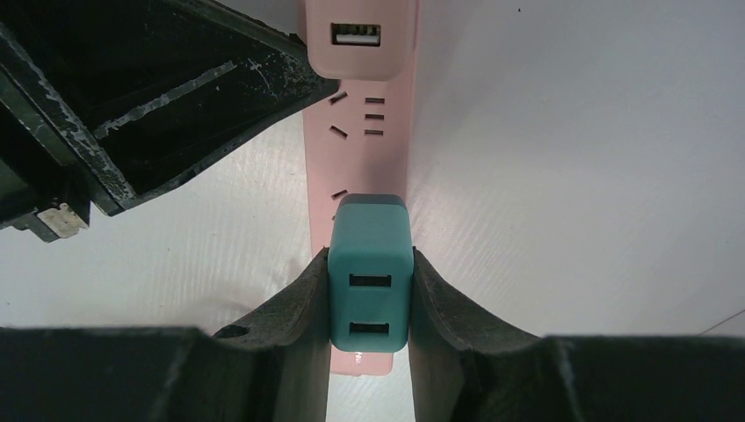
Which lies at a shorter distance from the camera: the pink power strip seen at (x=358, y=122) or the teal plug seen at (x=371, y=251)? Looking at the pink power strip seen at (x=358, y=122) and the teal plug seen at (x=371, y=251), the camera sits closer to the teal plug.
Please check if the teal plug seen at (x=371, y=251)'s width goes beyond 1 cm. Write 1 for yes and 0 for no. 1
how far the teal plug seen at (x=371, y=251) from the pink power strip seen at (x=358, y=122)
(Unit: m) The 3D distance between the teal plug seen at (x=371, y=251) and the pink power strip seen at (x=358, y=122) comes to 0.060 m.
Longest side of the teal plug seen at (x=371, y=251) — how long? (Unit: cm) Tip to tip, the teal plug seen at (x=371, y=251) measures about 5.7 cm.
